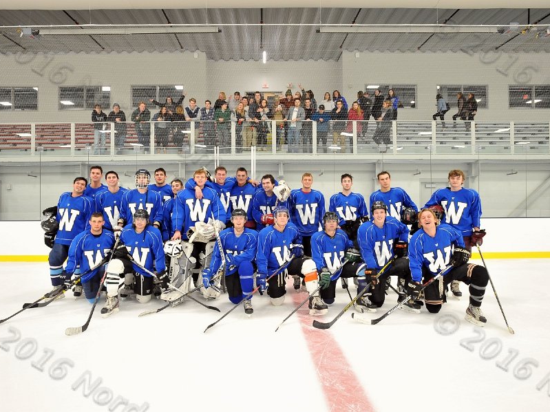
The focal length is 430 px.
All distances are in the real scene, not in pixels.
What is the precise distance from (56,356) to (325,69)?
36.4 ft

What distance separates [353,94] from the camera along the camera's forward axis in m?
11.9

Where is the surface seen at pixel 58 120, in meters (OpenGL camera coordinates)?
(-5.94, 2.34, -11.55)

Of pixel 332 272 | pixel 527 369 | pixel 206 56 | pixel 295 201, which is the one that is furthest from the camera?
pixel 206 56

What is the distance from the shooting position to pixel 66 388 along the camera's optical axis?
208 cm

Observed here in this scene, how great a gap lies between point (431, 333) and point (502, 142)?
225 inches

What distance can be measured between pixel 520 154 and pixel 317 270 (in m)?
5.36

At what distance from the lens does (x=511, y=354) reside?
2.60m

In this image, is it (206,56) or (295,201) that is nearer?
(295,201)

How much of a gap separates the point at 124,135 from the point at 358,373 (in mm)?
6135

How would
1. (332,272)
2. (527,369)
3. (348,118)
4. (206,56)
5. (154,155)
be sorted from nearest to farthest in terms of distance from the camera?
1. (527,369)
2. (332,272)
3. (154,155)
4. (348,118)
5. (206,56)

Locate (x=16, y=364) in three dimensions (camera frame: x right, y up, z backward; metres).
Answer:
(-1.47, -0.91, -2.39)

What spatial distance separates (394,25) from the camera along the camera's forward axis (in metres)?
7.56

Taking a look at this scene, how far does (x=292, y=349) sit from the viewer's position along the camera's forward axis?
2.66 metres

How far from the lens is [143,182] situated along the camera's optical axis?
14.0 feet

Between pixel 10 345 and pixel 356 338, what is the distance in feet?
7.46

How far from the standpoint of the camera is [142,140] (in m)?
7.10

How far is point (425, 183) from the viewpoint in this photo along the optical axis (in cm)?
700

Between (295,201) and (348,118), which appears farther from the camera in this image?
(348,118)

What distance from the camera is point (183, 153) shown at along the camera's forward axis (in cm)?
704

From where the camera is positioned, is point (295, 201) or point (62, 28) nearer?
point (295, 201)

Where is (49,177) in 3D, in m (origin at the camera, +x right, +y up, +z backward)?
(-3.57, 0.44, -6.64)

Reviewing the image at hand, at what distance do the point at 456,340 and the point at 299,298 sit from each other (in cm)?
163
